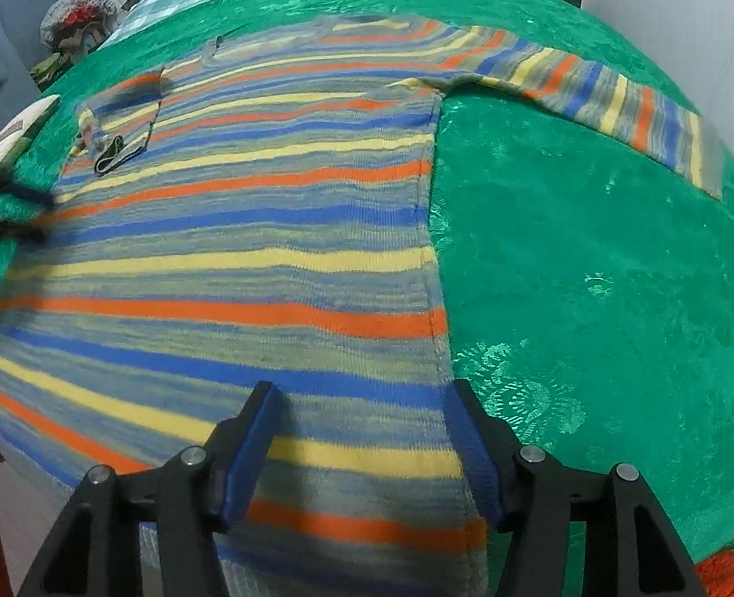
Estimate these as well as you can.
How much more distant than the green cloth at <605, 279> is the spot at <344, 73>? about 109 millimeters
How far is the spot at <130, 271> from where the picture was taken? about 161 millimeters
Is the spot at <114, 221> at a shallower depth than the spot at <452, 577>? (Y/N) N
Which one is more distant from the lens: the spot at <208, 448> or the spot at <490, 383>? the spot at <490, 383>
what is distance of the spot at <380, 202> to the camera about 162 millimeters
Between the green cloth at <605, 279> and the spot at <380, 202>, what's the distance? about 113 millimeters
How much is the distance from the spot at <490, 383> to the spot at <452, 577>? about 73 millimeters
